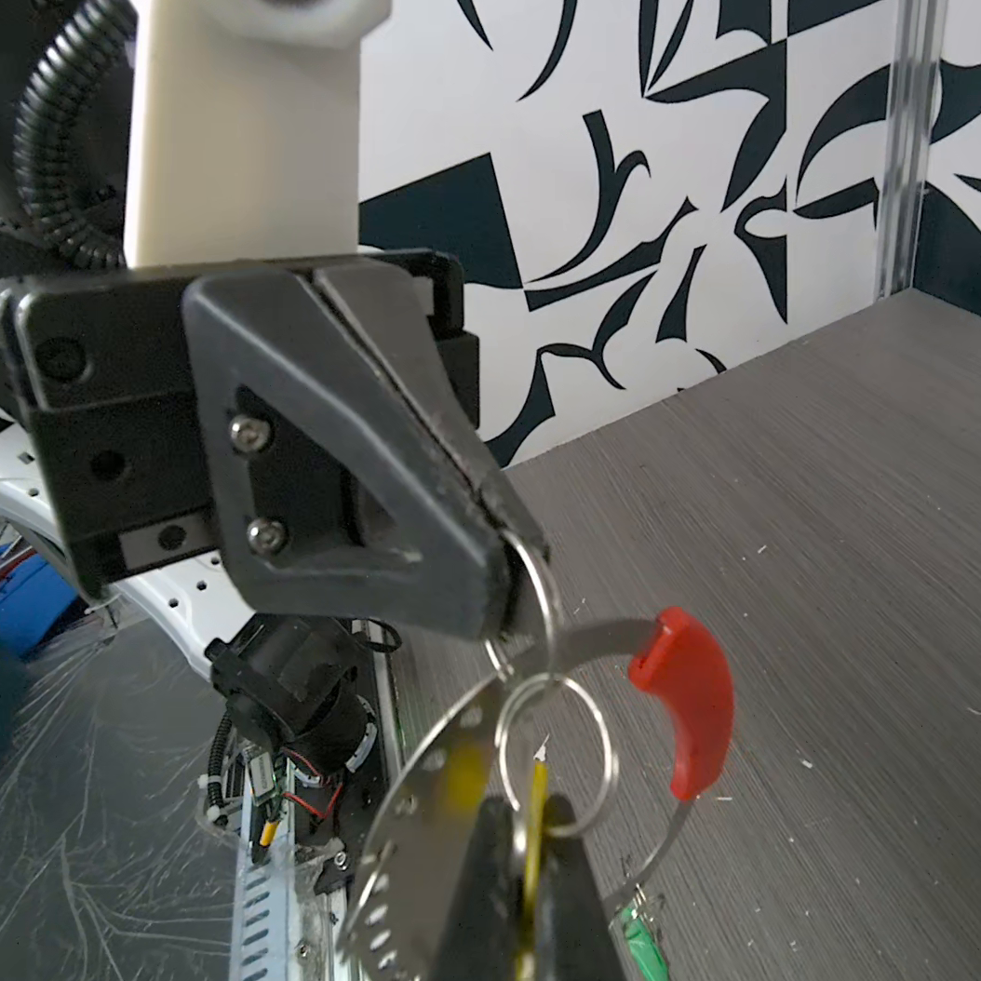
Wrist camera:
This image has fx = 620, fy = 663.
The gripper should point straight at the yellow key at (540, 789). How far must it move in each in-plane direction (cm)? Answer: 0.4 centimeters right; 0.6 centimeters up
